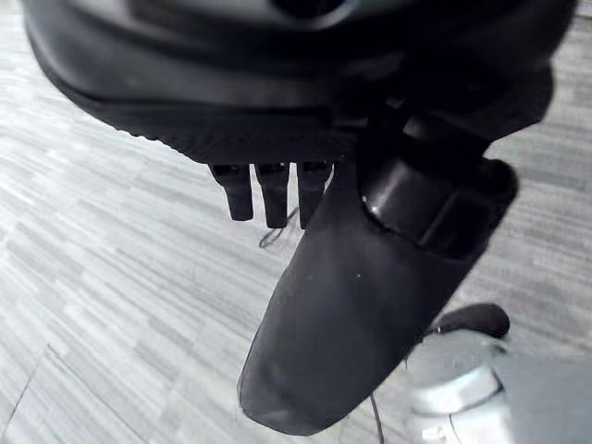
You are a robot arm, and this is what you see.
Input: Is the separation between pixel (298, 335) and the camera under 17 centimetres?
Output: yes
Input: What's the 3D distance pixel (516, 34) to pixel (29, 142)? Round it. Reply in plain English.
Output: The distance separating pixel (516, 34) and pixel (29, 142) is roughly 192 centimetres.
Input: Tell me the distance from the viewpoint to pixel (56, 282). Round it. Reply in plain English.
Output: The camera is separated from pixel (56, 282) by 97 centimetres.
